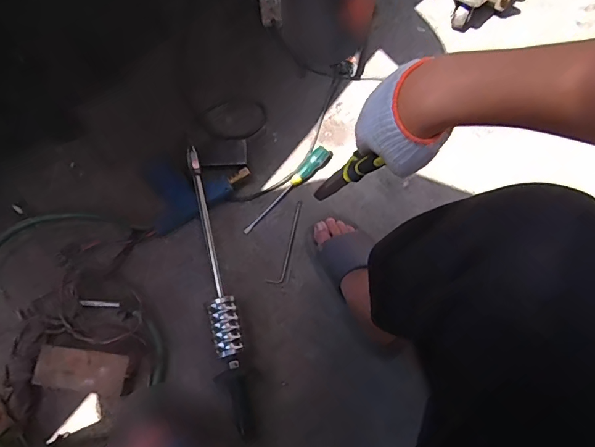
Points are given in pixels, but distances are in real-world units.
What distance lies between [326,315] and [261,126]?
412mm

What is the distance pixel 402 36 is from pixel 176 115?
0.54 metres

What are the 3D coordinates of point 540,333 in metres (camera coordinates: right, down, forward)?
(0.217, 0.098, 0.371)

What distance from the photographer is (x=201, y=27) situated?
3.064 ft

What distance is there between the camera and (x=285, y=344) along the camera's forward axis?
2.450 feet

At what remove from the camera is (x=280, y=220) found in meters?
0.82

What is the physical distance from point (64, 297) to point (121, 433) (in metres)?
0.25

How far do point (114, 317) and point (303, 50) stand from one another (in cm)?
72.6

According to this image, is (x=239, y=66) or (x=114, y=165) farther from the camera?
(x=239, y=66)

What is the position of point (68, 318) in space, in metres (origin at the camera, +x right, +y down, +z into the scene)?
(-0.395, 0.163, 0.716)

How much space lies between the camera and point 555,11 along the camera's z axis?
99.0 cm

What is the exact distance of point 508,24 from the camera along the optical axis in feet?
3.27

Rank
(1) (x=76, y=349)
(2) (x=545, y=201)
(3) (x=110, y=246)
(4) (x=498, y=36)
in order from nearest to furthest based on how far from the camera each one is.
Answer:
(2) (x=545, y=201) → (1) (x=76, y=349) → (3) (x=110, y=246) → (4) (x=498, y=36)

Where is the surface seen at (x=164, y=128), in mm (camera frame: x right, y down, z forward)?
(-269, -193, 841)

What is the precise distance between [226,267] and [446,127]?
555 millimetres

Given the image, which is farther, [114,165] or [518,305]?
[114,165]

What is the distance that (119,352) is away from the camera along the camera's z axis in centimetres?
72.5

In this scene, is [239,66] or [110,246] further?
[239,66]

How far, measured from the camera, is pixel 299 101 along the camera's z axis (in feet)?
2.96

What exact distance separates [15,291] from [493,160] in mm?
1044

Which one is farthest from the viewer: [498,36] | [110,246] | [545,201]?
[498,36]

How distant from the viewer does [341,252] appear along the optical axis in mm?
738

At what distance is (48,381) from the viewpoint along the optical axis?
679 millimetres
